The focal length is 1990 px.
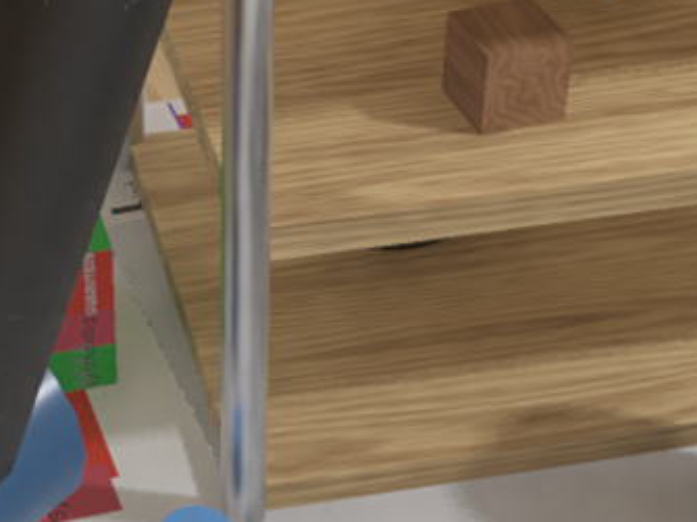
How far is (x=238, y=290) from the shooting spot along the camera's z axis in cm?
74.4

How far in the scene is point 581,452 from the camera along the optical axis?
0.857 m

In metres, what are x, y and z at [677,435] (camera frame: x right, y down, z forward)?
(0.139, 0.074, 0.866)

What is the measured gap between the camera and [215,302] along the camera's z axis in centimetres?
91.4

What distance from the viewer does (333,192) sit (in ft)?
2.491

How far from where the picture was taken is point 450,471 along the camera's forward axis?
843mm

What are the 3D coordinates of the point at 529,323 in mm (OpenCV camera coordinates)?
(81, 28, 912)

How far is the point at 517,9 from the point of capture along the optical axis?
2.628 ft

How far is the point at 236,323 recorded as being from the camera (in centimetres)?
75.4

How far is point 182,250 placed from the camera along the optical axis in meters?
0.945

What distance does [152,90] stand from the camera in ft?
7.374
